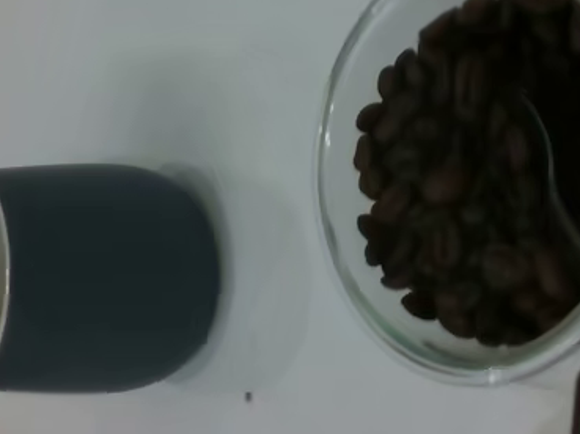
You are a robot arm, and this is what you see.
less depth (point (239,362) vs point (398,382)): point (398,382)
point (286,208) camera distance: 35cm
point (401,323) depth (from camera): 21cm
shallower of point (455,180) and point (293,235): point (455,180)
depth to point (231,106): 38cm
